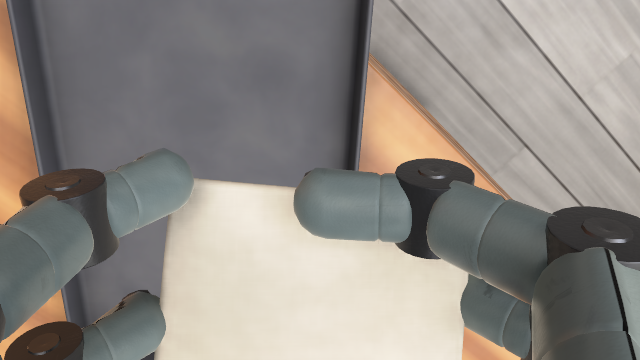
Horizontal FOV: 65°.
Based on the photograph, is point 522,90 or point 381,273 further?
point 522,90

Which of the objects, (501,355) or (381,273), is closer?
(381,273)

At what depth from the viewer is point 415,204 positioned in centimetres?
10.0

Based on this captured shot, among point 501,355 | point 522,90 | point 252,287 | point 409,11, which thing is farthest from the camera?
point 522,90

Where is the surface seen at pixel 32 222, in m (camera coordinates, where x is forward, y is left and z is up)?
(0.089, 0.051, -0.007)

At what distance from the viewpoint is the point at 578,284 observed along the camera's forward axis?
6.8 cm

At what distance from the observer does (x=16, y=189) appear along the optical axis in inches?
12.17

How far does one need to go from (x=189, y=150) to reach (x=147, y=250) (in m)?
0.077

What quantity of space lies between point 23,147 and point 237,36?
145 mm

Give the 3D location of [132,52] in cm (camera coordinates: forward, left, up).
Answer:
(27.9, 10.4, 7.1)

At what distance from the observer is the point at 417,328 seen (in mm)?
131

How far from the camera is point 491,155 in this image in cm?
115.4

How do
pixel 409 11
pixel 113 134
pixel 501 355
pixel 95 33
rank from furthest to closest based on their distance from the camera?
pixel 409 11 → pixel 501 355 → pixel 113 134 → pixel 95 33

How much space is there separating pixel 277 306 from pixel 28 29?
221mm

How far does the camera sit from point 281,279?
0.130 m

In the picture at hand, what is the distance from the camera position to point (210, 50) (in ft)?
0.923

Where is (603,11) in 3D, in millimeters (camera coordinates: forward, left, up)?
(1040, -585, 348)

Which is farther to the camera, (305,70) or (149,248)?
(149,248)

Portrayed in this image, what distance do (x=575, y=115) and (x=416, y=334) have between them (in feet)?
3.785

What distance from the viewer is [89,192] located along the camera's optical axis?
0.099 m

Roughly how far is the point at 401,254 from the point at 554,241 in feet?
0.182

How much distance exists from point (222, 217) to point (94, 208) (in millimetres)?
35

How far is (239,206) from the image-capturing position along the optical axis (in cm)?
13.0
